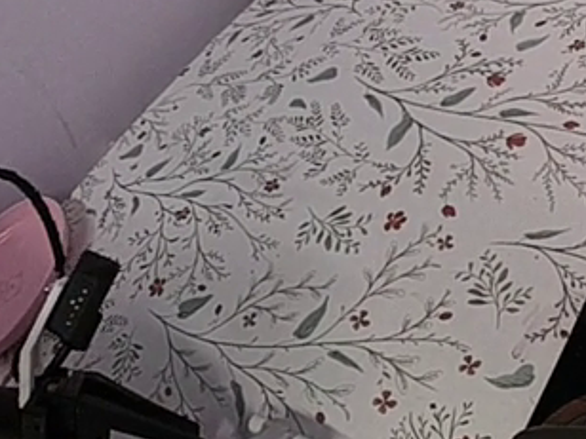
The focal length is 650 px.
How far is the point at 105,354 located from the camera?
51.1cm

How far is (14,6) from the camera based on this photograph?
0.663 meters

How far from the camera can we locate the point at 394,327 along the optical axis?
1.299ft

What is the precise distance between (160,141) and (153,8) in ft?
0.705

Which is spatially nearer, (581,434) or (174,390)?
(581,434)

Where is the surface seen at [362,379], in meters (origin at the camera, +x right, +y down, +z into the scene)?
(0.041, 0.097, 0.384)

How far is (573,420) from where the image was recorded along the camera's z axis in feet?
0.944

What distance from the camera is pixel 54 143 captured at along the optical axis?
0.746m

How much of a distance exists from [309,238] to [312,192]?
1.78 inches

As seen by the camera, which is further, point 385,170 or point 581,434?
point 385,170

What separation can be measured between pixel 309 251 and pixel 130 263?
18.5 cm

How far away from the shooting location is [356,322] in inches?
16.26

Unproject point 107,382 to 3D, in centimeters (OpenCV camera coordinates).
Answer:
(-11.8, 10.0, 38.8)

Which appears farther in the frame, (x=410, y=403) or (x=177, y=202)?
(x=177, y=202)

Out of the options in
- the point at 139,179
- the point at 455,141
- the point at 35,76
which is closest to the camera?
the point at 455,141

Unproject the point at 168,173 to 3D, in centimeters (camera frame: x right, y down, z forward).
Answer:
(-12.2, -4.5, 62.5)

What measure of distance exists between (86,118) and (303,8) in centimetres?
29.2

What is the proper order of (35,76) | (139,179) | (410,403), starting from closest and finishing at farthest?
(410,403)
(139,179)
(35,76)

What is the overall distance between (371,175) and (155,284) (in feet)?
0.656

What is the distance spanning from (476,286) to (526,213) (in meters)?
0.060

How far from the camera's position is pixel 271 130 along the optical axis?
0.586 meters

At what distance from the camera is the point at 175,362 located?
46.8 cm

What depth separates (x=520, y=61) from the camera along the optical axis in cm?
49.2
